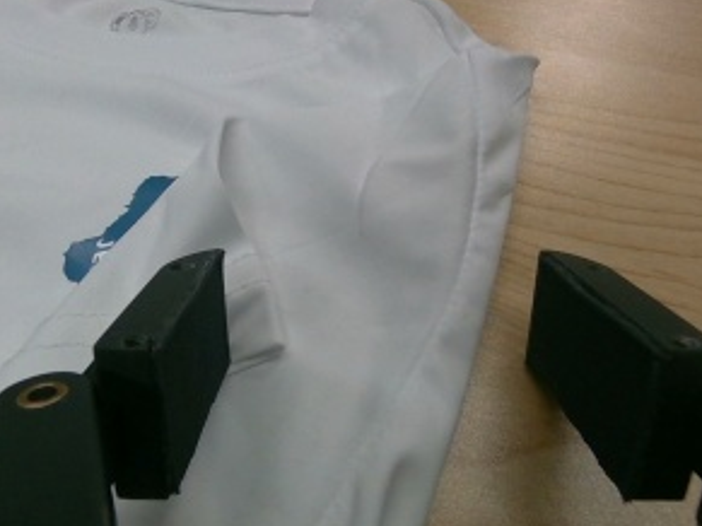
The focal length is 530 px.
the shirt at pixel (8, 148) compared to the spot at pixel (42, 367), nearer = The spot at pixel (42, 367)
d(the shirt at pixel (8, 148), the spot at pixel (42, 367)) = 7.9 centimeters
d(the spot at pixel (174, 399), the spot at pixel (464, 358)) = 5.8 centimeters
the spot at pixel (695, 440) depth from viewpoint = 6.6 centimeters
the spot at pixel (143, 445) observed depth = 6.6 centimeters
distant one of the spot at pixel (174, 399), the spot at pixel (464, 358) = The spot at pixel (464, 358)
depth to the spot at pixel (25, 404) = 6.1 centimeters
